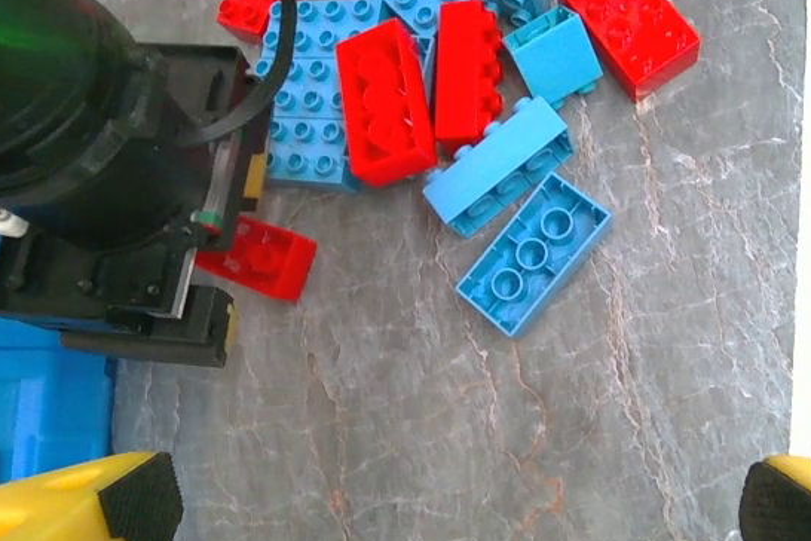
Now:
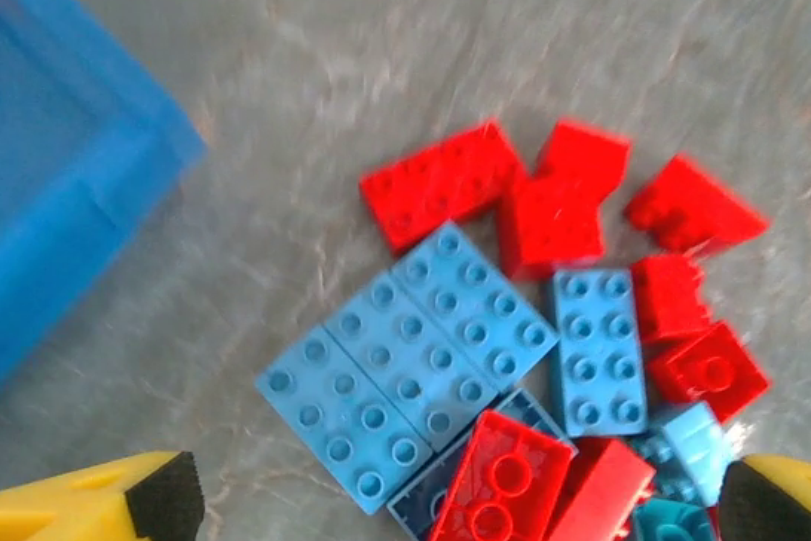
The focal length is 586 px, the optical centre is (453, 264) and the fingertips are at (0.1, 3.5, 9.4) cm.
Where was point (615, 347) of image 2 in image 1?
out of view
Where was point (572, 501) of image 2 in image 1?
[438, 56]
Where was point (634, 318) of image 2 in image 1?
out of view
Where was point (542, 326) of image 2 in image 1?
out of view
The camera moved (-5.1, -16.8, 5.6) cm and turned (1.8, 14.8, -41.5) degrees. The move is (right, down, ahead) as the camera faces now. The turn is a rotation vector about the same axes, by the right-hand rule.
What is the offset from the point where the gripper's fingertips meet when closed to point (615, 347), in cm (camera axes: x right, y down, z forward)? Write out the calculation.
In image 1: out of view, so can't triangulate
Estimated depth ~ 22.7 cm
Right of the camera = (x - centre x) * depth / focal length = (615 - 453) * 22.7 / 586 = 6.3 cm
Down from the camera = (y - centre y) * depth / focal length = (347 - 264) * 22.7 / 586 = 3.2 cm
Offset = (right, down, depth) - fingertips = (6.3, 3.2, 22.7) - (0.1, 3.5, 9.4) = (6.2, -0.3, 13.3) cm
If I closed now, would that point be between the fingertips? no
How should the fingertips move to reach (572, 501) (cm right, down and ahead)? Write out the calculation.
In image 1: (438, 56)
Lens distortion: small
With the camera's turn undone = (438, 56) rotated by (-1.8, -14.8, 41.5) degrees = (434, 63)
Parallax in y = 63 - 501 = -438 px
Pixels from centre = 63 - 264 = -201 px
Depth = (focal length * move down - pixels from centre * move ahead) / parallax = (586 * (-16.8) - (-201) * 5.6) / (-438) = (-9844.8 - (-1125.6)) / (-438) = -8719.2 / (-438) = 19.9 cm
Right of the camera = (x - centre x) * depth / focal length = (572 - 453) * 19.9 / 586 = 4.0 cm
Down from the camera = (y - centre y) * depth / focal length = (501 - 264) * 19.9 / 586 = 8.0 cm
Offset = (right, down, depth) - fingertips = (4.0, 8.0, 19.9) - (0.1, 3.5, 9.4) = (3.9, 4.5, 10.5) cm
If I closed now, would that point be between the fingertips? no
